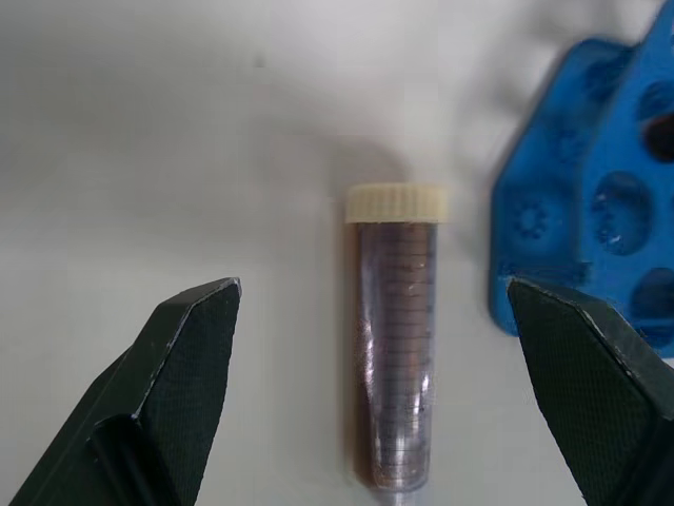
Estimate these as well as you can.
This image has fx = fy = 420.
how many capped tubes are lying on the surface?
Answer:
just one
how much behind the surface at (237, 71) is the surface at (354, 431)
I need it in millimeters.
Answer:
About 23 mm further away.
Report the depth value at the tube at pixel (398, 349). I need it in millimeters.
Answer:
146 mm from the camera.
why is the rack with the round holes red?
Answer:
it's actually blue
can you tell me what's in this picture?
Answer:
a capped tube with dark contents lies on a pale surface between two black gripper fingers, with part of a blue rack off to the right.
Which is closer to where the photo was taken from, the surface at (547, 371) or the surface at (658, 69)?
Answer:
The closer one is the surface at (547, 371).
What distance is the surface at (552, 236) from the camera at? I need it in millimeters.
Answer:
Around 163 mm.
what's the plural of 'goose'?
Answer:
geese
